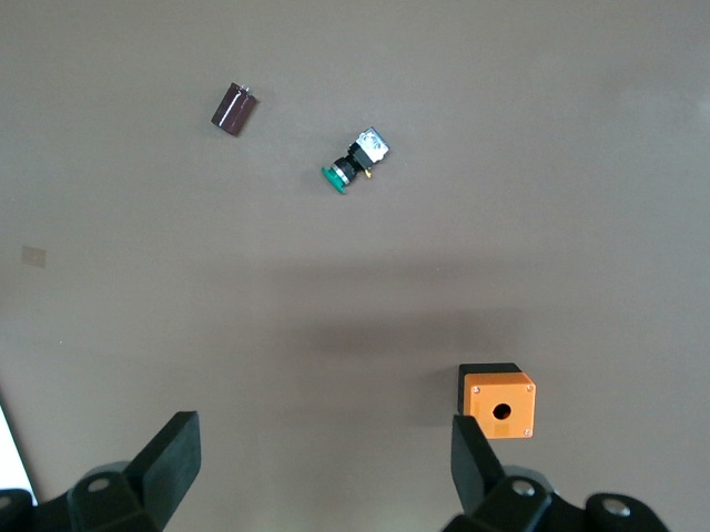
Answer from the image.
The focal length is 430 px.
What's the z-distance of point (x=293, y=220) from the camera, in centimeters? Just the number.
52.8

Tell me the distance from the viewpoint to point (x=169, y=433). I need it in centimeters. Just the number.
13.1

I'm trying to tell which is farther from the camera, point (x=269, y=494) or point (x=588, y=172).
point (x=269, y=494)

Give me the depth of point (x=93, y=378). I need it in centimeters. Just the number.
56.8

Depth reading at point (x=249, y=282), in centimeters? Just the number.
54.3

Can you tell how far point (x=590, y=89) is from the camera, in centimeters? Just the number.
49.9

how far is it point (x=293, y=220) to point (x=169, y=433)
I need it in centimeters. Just the number.
41.2

